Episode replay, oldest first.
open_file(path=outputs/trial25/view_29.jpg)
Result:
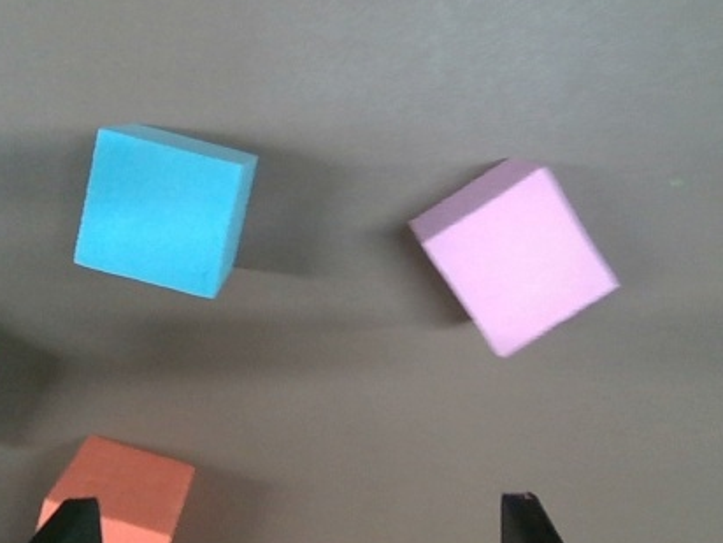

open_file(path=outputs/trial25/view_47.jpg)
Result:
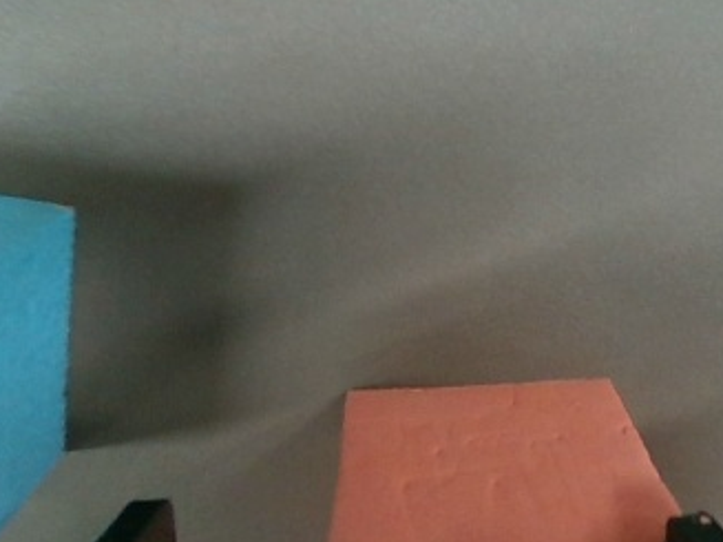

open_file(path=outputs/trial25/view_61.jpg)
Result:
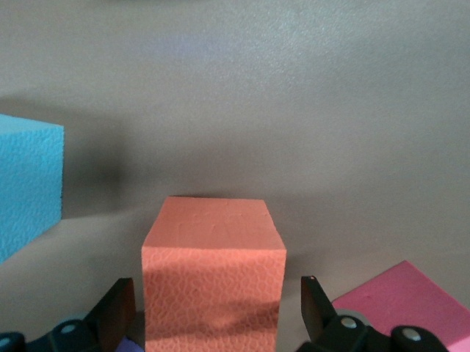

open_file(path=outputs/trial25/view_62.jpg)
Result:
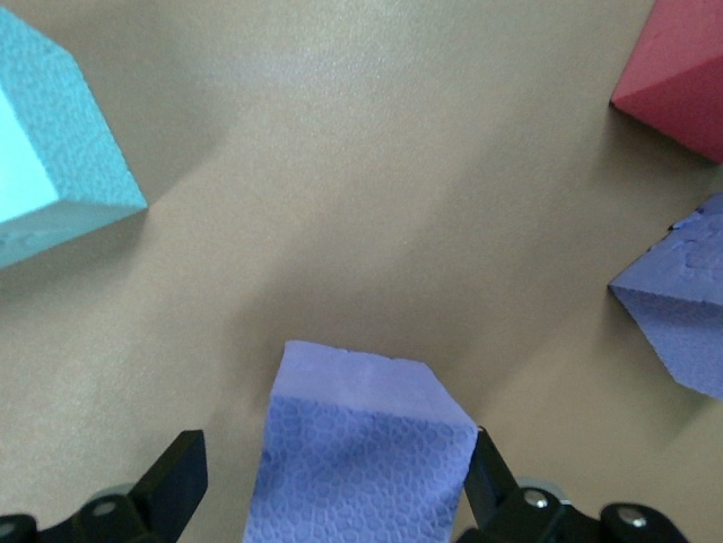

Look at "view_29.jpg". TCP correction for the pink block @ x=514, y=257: 3.2 in to the right and 1.8 in up
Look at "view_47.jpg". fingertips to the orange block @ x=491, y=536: 1.1 in
